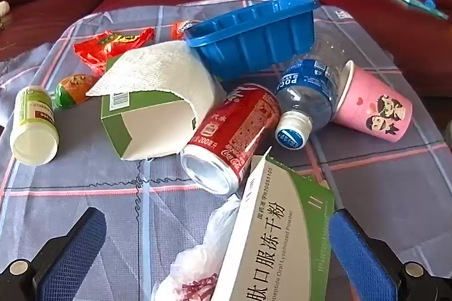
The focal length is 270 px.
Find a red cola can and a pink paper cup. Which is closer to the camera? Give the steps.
Red cola can: pixel (232, 137), depth ~ 20.8 cm
Pink paper cup: pixel (378, 105), depth ~ 23.8 cm
Compare the depths: 20.8 < 23.8
Closer to the camera: red cola can
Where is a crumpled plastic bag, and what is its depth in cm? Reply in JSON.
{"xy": [182, 300], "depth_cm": 14.7}
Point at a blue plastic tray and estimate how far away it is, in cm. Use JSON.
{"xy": [253, 34], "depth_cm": 24.5}
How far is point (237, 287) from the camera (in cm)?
13.6
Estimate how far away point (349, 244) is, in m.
0.087
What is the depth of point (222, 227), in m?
0.190
